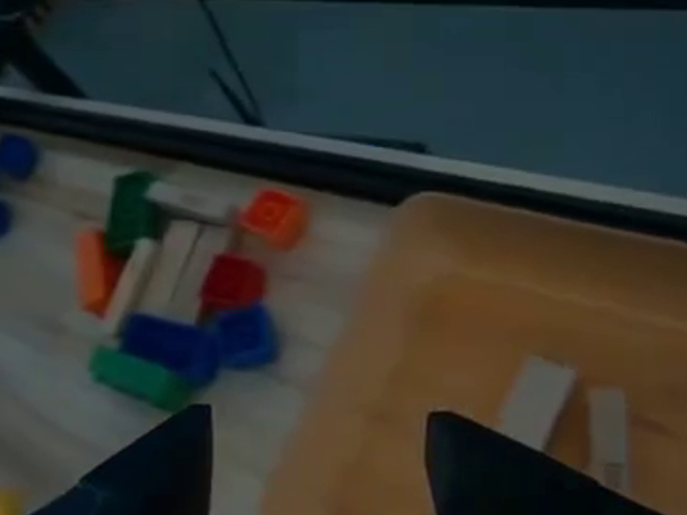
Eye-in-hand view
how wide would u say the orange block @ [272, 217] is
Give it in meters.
Roughly 0.04 meters.

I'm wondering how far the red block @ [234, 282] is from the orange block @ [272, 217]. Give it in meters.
Approximately 0.05 meters.

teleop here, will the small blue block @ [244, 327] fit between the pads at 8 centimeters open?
yep

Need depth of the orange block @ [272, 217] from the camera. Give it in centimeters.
It's roughly 40 centimeters from the lens.

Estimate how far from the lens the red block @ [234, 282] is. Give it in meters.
That's 0.39 meters.

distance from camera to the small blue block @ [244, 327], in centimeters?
Around 38 centimeters.

